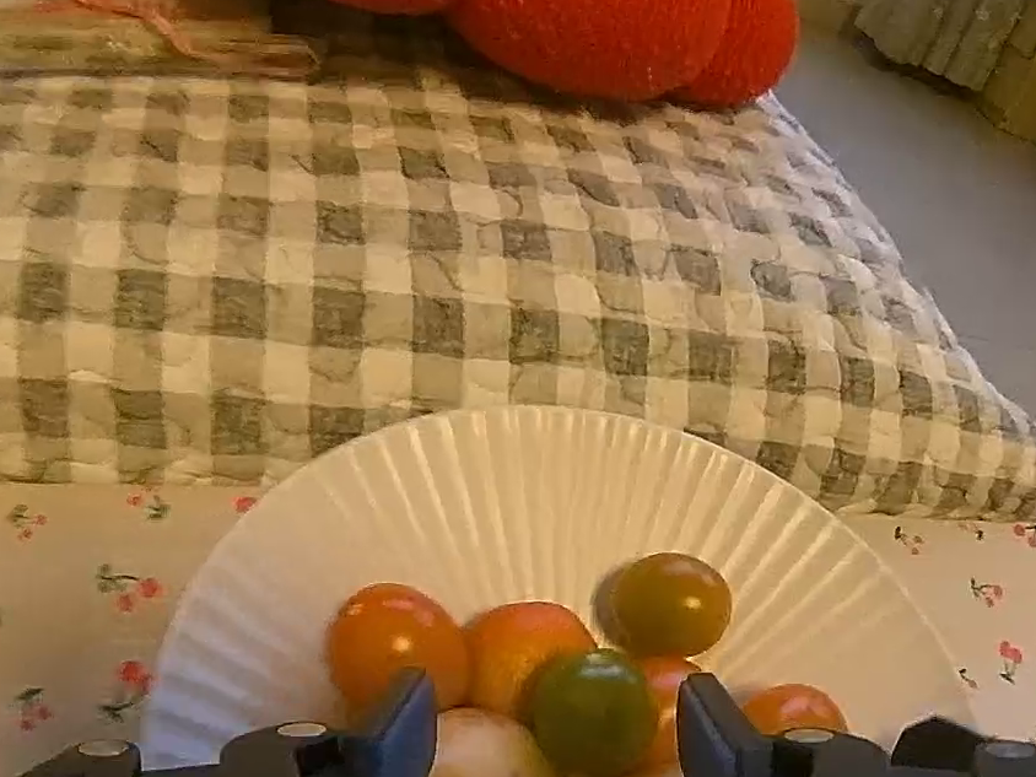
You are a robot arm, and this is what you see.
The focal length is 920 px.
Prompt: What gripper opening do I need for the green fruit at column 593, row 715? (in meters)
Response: 0.027 meters

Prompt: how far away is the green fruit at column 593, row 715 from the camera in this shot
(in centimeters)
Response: 19.8 centimeters

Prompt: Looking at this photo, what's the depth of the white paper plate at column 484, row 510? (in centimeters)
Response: 25.1 centimeters

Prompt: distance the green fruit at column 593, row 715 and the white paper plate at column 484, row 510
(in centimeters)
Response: 7.5 centimeters

